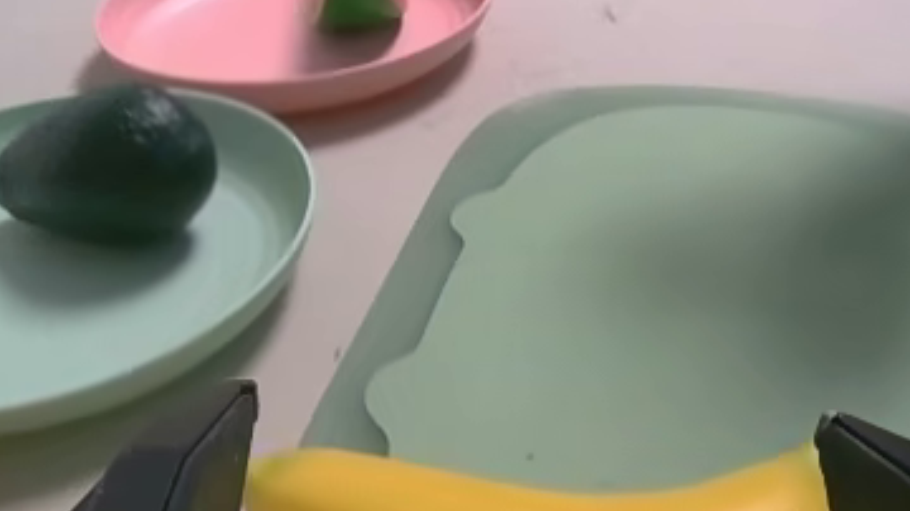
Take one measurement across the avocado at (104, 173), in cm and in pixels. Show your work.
Physical size ≈ 5.4 cm
Opposite edges: (104, 89), (104, 244)
Apparent size = 244 − 89 = 155 px
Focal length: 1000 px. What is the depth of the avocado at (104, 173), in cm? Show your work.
Depth = focal length × physical size / apparent size = 1000 × 5.4 / 155 = 34.8 cm
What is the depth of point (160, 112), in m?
0.341
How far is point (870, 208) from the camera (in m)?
0.348
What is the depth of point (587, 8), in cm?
49.7
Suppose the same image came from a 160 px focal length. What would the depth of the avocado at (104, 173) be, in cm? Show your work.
Depth = focal length × physical size / apparent size = 160 × 5.4 / 155 = 5.6 cm
